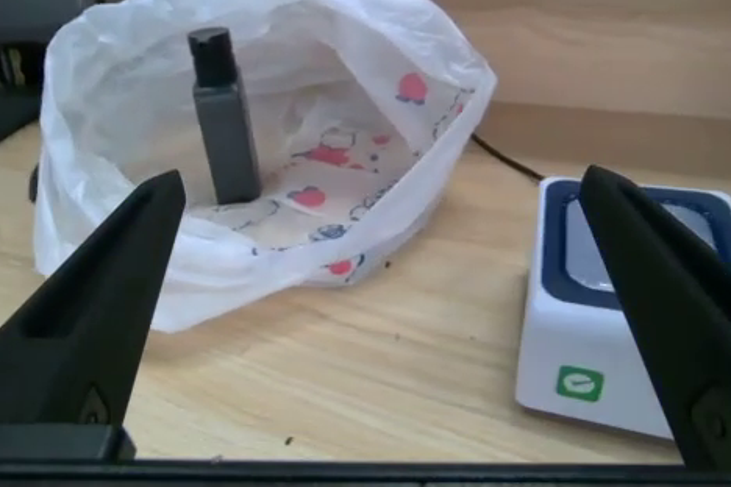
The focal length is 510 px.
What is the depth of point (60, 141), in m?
0.327
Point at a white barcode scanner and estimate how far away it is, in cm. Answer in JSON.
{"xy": [575, 339], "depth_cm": 21.6}
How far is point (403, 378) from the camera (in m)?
0.265
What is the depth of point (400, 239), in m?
0.342
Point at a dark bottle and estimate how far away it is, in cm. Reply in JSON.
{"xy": [224, 122], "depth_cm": 38.5}
